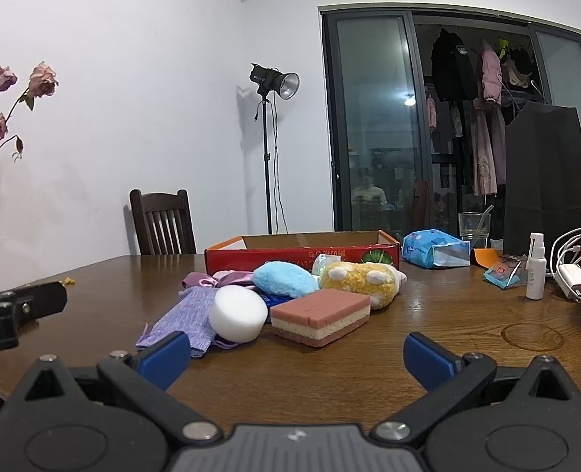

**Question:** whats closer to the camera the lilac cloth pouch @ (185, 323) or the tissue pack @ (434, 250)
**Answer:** The lilac cloth pouch.

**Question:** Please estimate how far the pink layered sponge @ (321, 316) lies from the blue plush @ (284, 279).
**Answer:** 88 millimetres.

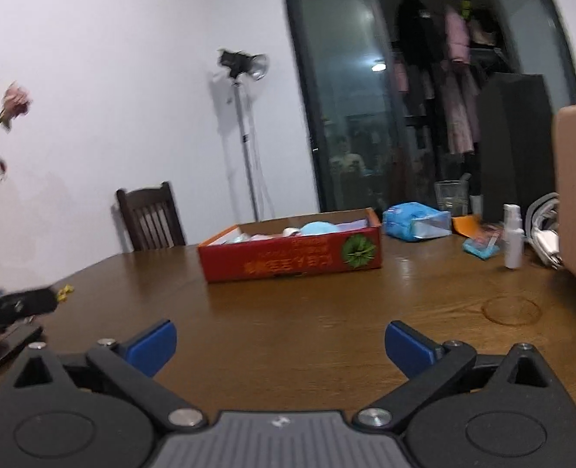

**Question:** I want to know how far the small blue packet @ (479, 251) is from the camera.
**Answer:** 478 millimetres.

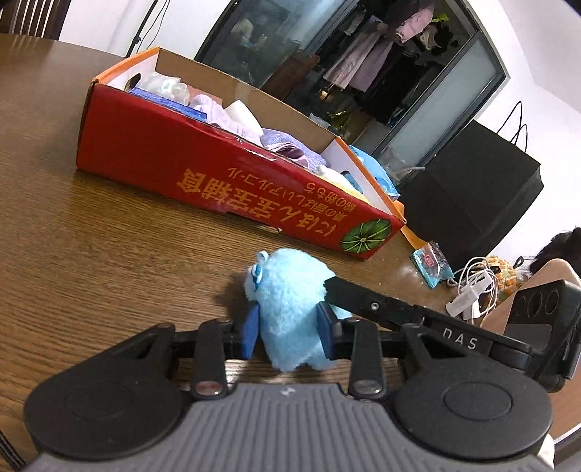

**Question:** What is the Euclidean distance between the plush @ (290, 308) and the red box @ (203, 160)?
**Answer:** 115 millimetres.

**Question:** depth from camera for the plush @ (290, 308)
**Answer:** 140 millimetres.

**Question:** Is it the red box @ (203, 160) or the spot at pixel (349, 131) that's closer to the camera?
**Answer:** The red box @ (203, 160).

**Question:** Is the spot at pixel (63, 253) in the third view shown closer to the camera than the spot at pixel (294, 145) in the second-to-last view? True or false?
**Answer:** True.

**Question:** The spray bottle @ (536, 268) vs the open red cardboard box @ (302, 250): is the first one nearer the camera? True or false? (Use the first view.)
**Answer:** True.

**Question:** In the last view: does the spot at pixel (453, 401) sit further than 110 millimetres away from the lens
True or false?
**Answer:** False.

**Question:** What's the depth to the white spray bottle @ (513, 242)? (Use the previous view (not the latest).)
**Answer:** 393 millimetres.

